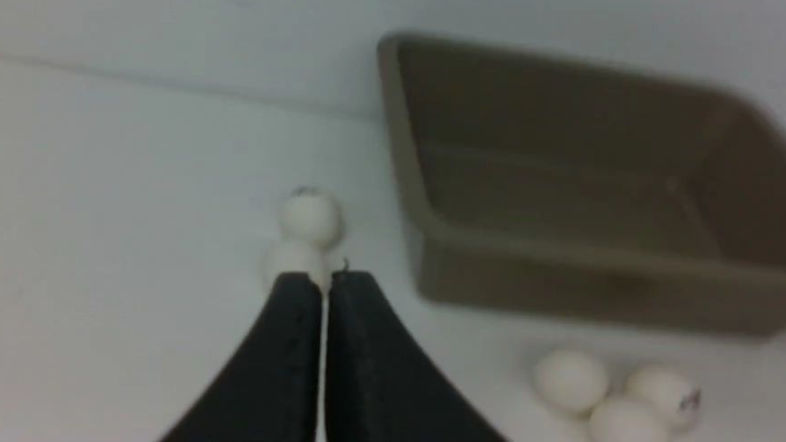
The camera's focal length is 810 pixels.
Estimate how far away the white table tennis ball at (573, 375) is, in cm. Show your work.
Physical span ≈ 3.7 cm
Opposite edges: (547, 402), (593, 357)
Span in pixels = sqrt((593 - 547)^2 + (402 - 357)^2) = 64 px
Distance = focal length * physical span / span in pixels = 810 * 3.7 / 64 = 46.8 cm
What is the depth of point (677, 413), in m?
0.45
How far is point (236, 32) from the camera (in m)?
0.59
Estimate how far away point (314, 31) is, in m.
0.59
